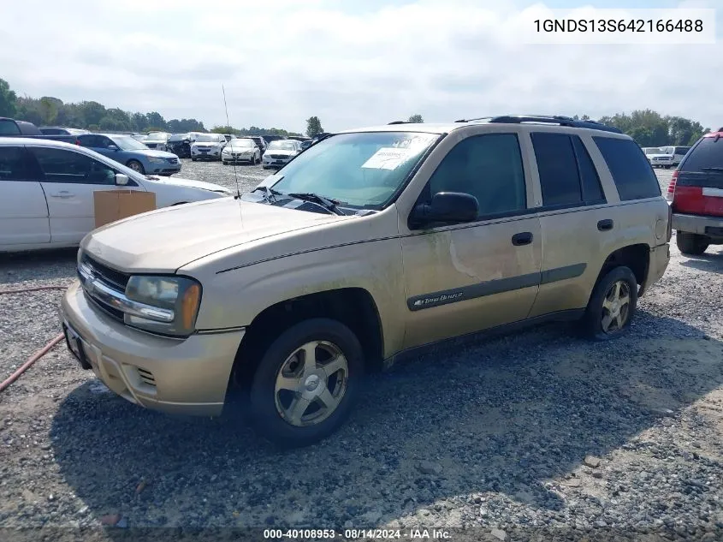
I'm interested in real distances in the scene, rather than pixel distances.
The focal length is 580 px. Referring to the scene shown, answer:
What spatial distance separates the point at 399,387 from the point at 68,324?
7.07 ft

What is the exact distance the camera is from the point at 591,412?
3812 millimetres

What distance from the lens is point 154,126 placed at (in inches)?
2736

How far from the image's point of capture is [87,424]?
346 centimetres

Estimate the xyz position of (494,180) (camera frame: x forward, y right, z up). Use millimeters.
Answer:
(4062, 928, 630)

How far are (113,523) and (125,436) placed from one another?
2.58 feet

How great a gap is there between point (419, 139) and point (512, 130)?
81cm

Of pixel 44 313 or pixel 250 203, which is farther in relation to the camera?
pixel 44 313

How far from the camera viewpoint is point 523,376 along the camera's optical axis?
434cm

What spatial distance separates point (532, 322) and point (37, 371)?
3617 millimetres

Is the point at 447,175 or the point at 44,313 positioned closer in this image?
the point at 447,175

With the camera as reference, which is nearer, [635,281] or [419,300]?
[419,300]

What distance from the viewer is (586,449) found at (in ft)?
11.0

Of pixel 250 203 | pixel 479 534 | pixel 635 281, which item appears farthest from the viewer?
pixel 635 281

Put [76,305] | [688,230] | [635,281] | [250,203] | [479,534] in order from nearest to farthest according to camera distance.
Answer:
[479,534]
[76,305]
[250,203]
[635,281]
[688,230]

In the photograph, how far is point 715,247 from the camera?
10094 mm

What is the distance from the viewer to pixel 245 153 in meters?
25.7

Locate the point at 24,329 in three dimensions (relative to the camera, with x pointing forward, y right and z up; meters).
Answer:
(4.93, -2.85, -0.49)

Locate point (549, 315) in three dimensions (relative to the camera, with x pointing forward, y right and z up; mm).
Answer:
(4543, 1463, -346)

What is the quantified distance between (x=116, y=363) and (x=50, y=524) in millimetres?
752

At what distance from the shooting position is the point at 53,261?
760 centimetres

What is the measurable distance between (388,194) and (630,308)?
300 cm

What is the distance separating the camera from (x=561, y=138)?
15.1ft
